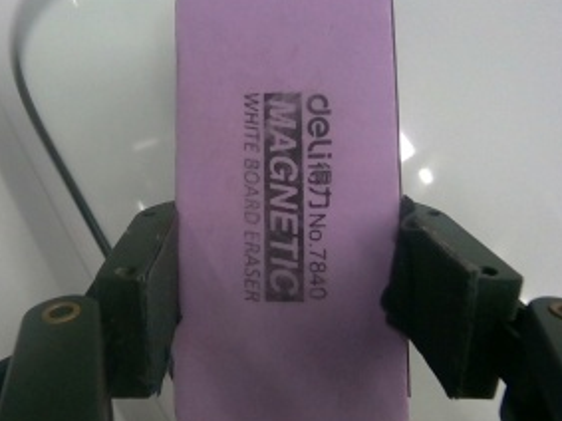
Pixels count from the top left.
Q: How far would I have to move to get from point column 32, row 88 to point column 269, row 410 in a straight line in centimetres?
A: Approx. 15.3 cm
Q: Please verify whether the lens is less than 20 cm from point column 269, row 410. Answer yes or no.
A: Yes
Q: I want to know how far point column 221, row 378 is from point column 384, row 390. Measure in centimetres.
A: Approx. 3.5 cm
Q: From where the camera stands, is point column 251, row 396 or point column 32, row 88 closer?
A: Point column 251, row 396
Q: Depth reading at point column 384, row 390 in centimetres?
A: Approx. 9.4 cm
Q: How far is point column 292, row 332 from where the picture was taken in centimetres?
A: Approx. 9.3 cm
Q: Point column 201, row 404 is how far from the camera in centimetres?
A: Approx. 9.1 cm
